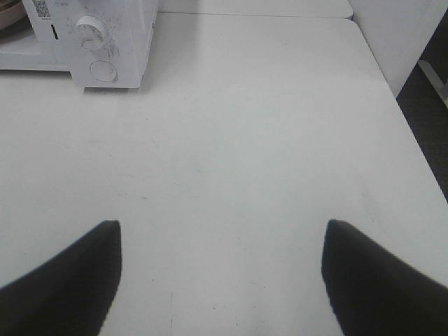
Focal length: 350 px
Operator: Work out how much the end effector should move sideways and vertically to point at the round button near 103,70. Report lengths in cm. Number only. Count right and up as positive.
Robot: -16, 1
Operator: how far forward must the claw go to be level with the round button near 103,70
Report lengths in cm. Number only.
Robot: 40
